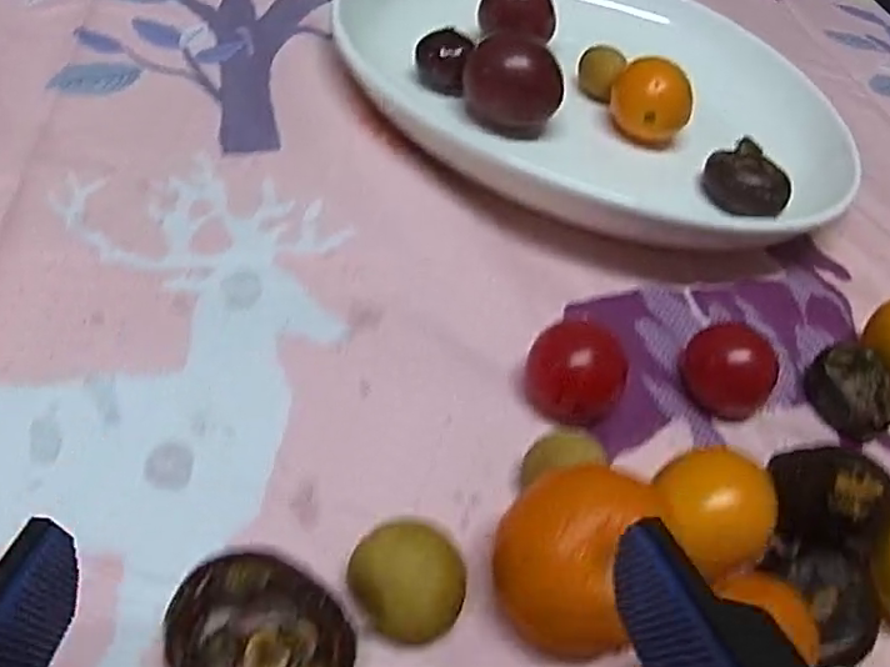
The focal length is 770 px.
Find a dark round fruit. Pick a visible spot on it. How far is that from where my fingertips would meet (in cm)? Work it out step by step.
Where the fingertips would meet: at (342, 528), depth ≈ 13.1 cm
Dark round fruit: at (510, 71), depth ≈ 28.7 cm
Forward = object depth - fingertip depth = 28.7 - 13.1 = 15.6 cm
Right of the fingertips ≈ 6.6 cm
Down from the fingertips ≈ -13.6 cm
Straight-line distance = sqrt(forward^2 + right^2 + down^2) = sqrt(15.6^2 + 6.6^2 + (-13.6)^2) = 21.7 cm
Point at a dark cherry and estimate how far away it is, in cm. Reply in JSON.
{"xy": [516, 4], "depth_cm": 33.9}
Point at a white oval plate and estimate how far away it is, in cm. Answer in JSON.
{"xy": [378, 21], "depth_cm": 34.5}
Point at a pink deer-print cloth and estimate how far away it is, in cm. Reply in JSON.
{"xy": [24, 206], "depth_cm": 25.5}
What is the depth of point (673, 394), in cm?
23.1
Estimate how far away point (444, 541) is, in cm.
16.9
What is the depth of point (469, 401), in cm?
22.1
